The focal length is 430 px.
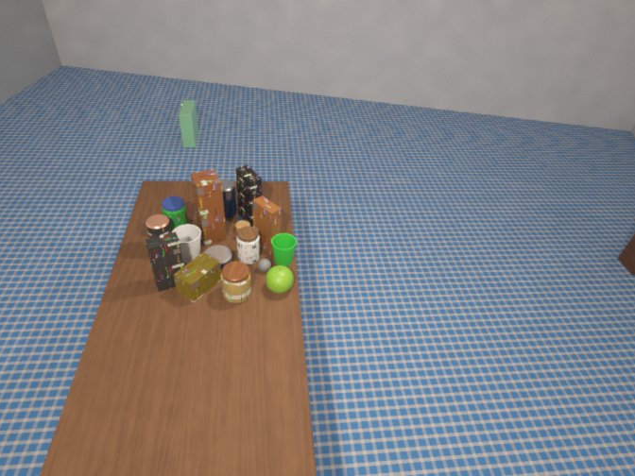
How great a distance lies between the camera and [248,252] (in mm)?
1286

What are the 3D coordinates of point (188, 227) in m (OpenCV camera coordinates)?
(-0.390, -0.032, 1.300)

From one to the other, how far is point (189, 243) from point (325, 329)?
884mm

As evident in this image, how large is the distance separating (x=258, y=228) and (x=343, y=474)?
889mm

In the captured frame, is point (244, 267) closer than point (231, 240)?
Yes

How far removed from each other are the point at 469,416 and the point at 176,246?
4.184 ft

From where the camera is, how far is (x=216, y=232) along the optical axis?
4.470ft

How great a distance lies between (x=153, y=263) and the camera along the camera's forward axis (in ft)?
3.747

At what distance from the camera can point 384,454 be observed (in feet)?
5.024

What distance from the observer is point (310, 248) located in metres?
2.316

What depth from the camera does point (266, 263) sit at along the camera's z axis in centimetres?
128.4

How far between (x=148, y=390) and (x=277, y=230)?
0.561 meters

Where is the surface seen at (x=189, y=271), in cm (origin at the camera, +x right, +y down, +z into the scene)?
(-35.3, 9.2, 118.5)

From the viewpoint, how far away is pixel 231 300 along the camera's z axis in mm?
1196

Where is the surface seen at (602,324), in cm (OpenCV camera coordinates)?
(135.8, 41.4, 207.1)

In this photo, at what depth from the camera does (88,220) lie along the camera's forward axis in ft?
7.714

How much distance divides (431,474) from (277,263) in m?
0.915

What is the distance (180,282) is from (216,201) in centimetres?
26.7

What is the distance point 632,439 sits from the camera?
1.646 m
